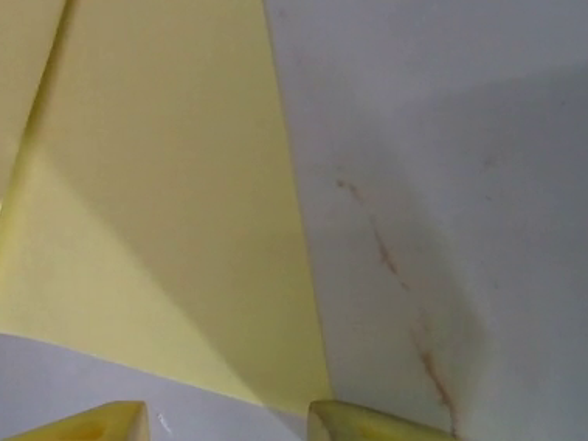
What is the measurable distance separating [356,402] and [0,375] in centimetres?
10.4

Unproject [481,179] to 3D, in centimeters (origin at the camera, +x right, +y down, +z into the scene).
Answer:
(1.9, -0.4, 6.6)

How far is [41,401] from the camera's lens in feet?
0.466

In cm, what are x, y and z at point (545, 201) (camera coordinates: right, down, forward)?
(2.5, -0.2, 6.3)

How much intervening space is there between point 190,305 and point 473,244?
0.048 metres

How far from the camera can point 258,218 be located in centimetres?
8.3

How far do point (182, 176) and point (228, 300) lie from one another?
20 mm

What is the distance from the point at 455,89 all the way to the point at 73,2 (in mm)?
56

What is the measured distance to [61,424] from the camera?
7.9 centimetres

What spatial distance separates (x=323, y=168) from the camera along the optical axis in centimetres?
7.5

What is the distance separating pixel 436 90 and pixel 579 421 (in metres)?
0.040

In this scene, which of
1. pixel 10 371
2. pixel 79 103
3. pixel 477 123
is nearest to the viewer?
pixel 477 123

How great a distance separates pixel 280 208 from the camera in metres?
0.081

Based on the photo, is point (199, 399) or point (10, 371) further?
point (10, 371)

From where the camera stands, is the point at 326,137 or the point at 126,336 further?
the point at 126,336

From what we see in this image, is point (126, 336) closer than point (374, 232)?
No

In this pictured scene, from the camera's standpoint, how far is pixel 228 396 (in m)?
0.102

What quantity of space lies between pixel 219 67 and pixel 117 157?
0.026 m

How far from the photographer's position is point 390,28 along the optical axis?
6.4 cm

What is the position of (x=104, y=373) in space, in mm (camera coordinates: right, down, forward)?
(-38, 31, 121)

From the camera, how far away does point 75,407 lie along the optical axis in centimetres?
13.4

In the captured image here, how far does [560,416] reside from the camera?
7.2cm

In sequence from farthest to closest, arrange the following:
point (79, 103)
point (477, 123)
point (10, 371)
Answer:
point (10, 371) → point (79, 103) → point (477, 123)
